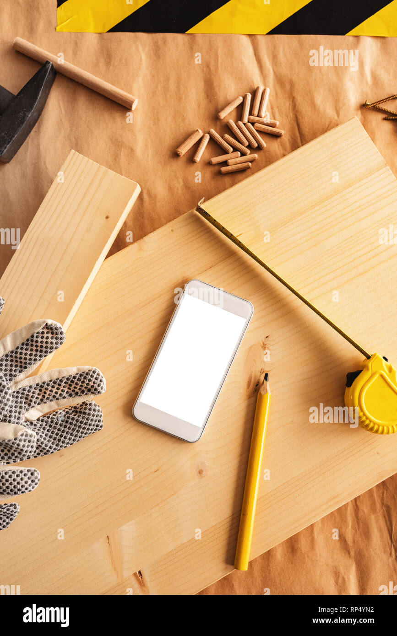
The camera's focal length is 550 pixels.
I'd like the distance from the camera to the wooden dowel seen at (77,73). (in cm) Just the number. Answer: 62.7
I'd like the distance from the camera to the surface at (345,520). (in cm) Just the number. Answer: 65.6
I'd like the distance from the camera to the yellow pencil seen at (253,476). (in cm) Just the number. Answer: 47.9
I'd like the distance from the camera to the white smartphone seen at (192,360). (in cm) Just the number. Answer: 49.6
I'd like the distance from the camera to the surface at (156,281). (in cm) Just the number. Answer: 49.6
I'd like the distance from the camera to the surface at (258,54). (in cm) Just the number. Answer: 65.5
